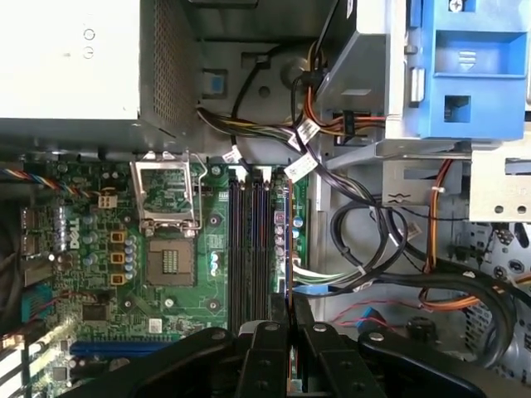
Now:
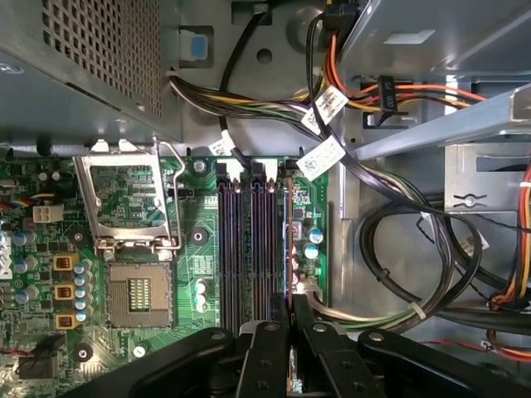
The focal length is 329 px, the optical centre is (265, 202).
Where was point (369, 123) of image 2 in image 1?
[338, 142]
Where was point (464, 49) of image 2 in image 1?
hidden
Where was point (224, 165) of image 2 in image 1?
[234, 170]
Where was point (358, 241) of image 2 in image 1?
[330, 227]
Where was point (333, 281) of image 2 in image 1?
[311, 255]
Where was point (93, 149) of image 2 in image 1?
[145, 157]
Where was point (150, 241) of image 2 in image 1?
[180, 223]
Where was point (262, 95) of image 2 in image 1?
[262, 120]
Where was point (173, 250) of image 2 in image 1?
[196, 230]
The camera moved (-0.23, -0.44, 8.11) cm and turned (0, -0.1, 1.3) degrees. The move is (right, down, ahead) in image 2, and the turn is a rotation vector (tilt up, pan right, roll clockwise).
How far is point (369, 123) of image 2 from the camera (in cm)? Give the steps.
Same point in image 1: (338, 142)
Lens distortion: small
Corrected for the turn = (338, 142) rotated by (0, 0.1, -1.3) degrees = (337, 140)
Disparity in x = 337 - 369 = -32 px
Pixels from centre = 337 - 265 = 72 px
Depth = (focal length * move right - pixels from centre * move ahead) / disparity = (329 * (-0.23) - 72 * 8.11) / (-32) = (-75.67 - 583.92) / (-32) = -659.59 / (-32) = 20.6 cm
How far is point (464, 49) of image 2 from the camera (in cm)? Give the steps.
Same point in image 1: hidden, so can't triangulate
Estimated depth: about 15.9 cm
